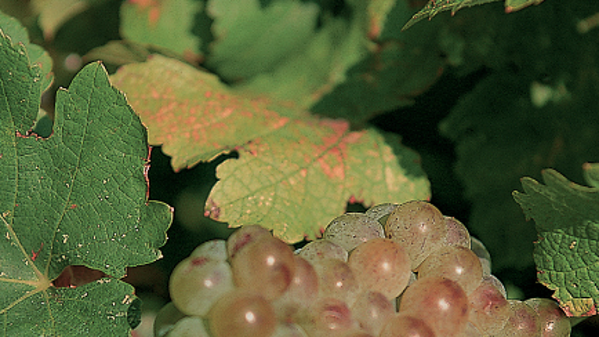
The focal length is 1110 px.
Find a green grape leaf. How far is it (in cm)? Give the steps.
Pixel: (267, 149)
Opposite edges: (112, 80), (424, 196)
Size in the image = sqrt((424 - 112)^2 + (196 - 80)^2) = 333 px
Real size ≈ 8.6 cm
Depth = focal length * real size / size in the image = 1110 * 8.6 / 333 = 28.7 cm
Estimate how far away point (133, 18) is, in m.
0.331
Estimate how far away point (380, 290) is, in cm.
21.9
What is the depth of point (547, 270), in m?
0.246
